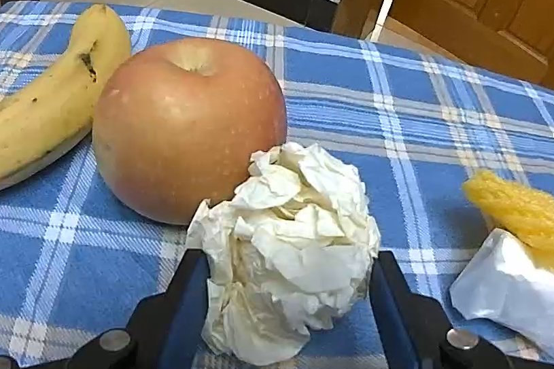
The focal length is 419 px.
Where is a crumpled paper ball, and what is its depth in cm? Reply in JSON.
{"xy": [293, 255], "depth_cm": 10.5}
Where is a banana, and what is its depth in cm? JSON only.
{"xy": [21, 126], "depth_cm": 13.5}
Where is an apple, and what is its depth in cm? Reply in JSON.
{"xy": [187, 126], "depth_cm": 11.9}
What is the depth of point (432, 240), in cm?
18.0
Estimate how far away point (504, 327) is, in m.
0.154
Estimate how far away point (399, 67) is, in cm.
27.7
